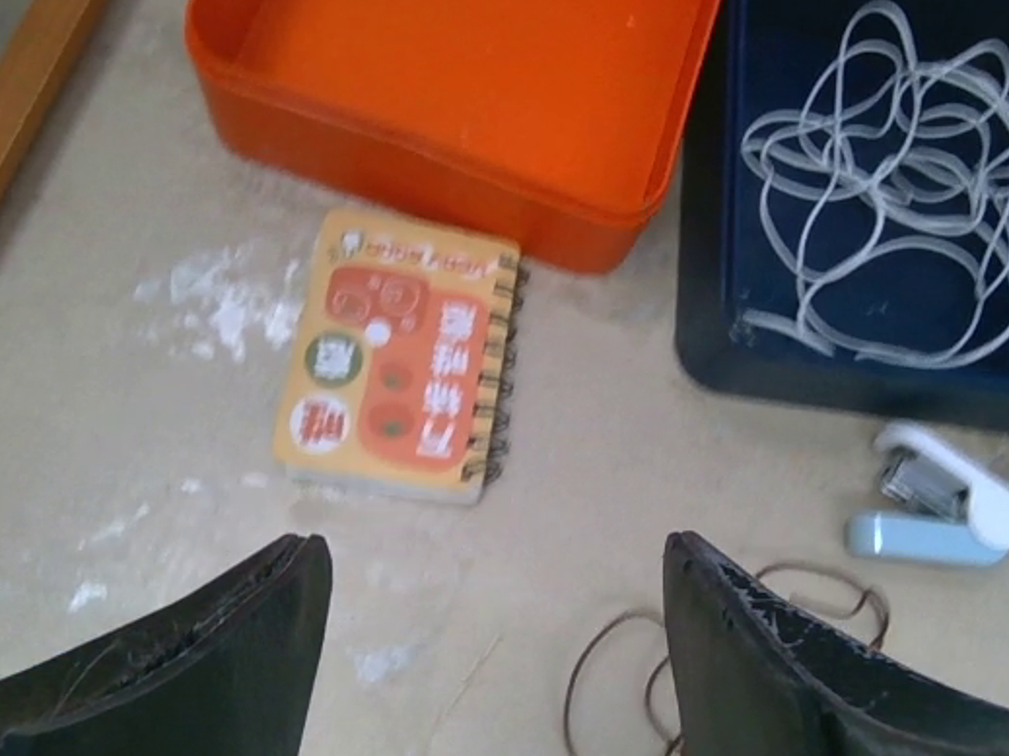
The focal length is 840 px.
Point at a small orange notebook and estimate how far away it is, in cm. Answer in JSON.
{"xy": [401, 354], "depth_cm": 32.3}
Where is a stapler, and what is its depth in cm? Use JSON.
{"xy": [936, 510], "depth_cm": 33.9}
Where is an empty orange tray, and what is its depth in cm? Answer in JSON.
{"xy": [459, 53], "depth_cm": 36.9}
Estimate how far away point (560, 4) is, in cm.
38.4
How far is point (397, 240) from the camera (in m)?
0.334
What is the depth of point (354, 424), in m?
0.314
